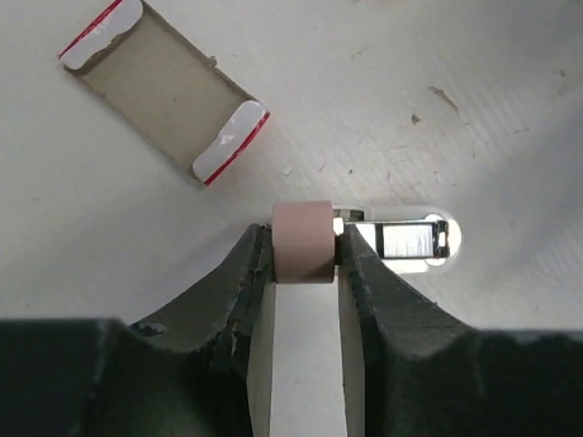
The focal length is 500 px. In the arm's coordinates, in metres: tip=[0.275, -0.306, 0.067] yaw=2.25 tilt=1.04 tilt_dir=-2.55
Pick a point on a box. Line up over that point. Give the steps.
Box: at (171, 91)
Spot straight below the gripper: (308, 236)
Offset right in the picture ≈ -0.049 m
Offset up in the picture ≈ 0.057 m
Picture right, in the arm's axes = (cos(yaw), sin(yaw)) = (cos(2.25), sin(2.25)) = (-0.628, 0.778)
Picture up, in the arm's axes = (-sin(yaw), cos(yaw)) = (-0.778, -0.628)
Move = offset right × picture right + offset up × picture up = -0.049 × (-0.628, 0.778) + 0.057 × (-0.778, -0.628) = (-0.014, -0.074) m
Target = tip + move = (0.275, -0.306) + (-0.014, -0.074) = (0.261, -0.380) m
Distance to move = √((-0.014)² + (-0.074)²) = 0.075 m
Lined up before the move (within 0.02 m)? 0.075 ≥ 0.02, so no
